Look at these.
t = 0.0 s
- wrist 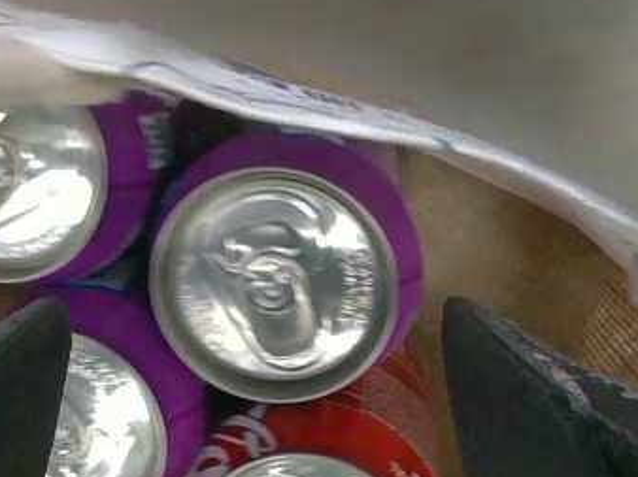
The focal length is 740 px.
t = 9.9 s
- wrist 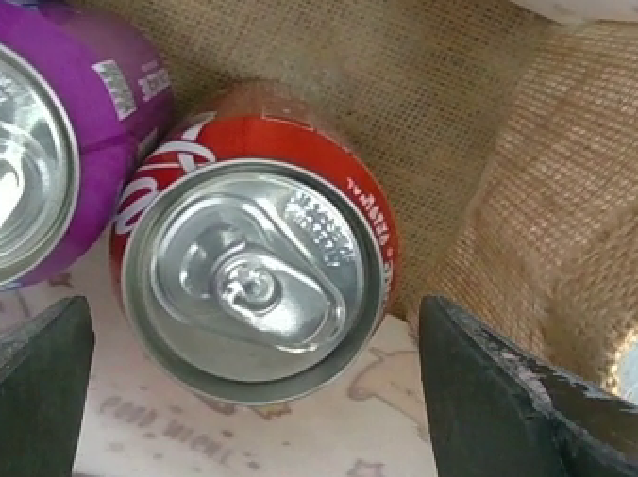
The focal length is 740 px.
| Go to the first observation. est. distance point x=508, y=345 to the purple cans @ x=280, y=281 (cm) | 6 |
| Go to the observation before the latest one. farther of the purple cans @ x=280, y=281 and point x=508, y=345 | purple cans @ x=280, y=281 |
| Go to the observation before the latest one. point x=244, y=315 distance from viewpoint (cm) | 16 |
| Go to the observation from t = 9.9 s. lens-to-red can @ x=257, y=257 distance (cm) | 15 |
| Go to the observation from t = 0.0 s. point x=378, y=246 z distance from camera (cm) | 16 |
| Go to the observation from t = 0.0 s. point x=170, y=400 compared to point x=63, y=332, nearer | point x=63, y=332 |
